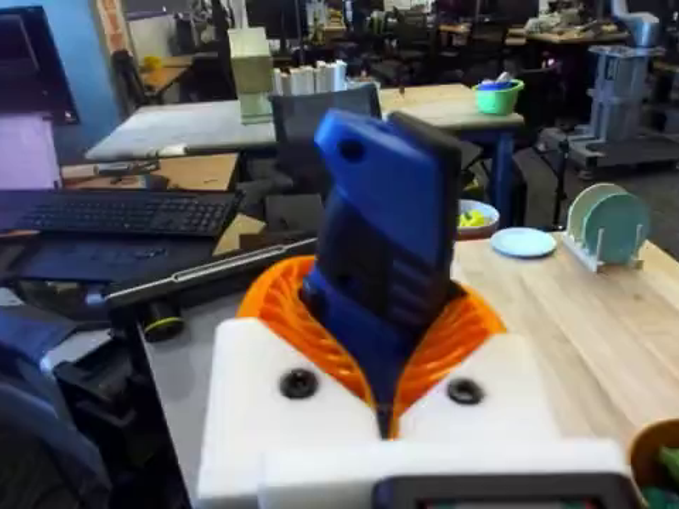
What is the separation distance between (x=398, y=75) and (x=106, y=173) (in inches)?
117.10

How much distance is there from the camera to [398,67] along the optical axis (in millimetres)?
4494

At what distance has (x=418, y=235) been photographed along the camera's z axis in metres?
0.142

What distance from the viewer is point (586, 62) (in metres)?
4.047

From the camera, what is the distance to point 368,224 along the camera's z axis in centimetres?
14.5

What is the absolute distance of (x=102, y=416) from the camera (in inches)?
14.59

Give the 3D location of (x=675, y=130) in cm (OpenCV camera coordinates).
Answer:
(271.5, -100.2, 398.1)

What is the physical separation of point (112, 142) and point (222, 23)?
10.837ft

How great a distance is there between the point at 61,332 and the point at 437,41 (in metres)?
4.895

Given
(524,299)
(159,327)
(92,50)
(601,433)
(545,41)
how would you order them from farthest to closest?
(545,41)
(92,50)
(524,299)
(601,433)
(159,327)

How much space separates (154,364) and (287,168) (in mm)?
1776

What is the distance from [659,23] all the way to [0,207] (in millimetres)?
4251

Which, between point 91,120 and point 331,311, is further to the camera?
point 91,120

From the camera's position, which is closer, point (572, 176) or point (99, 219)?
point (99, 219)

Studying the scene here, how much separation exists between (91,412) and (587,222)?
73.7cm

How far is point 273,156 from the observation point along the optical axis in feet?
7.306

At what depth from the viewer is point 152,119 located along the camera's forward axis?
105.95 inches

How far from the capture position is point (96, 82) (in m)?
2.868

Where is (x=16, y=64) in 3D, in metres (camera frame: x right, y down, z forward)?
(-0.991, -0.587, 1.659)

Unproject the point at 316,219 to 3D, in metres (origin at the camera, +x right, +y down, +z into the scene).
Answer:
(-0.056, -0.086, 1.284)

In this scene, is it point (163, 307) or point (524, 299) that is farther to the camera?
point (524, 299)

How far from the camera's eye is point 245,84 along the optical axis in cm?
249.0

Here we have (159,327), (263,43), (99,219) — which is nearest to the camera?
(159,327)
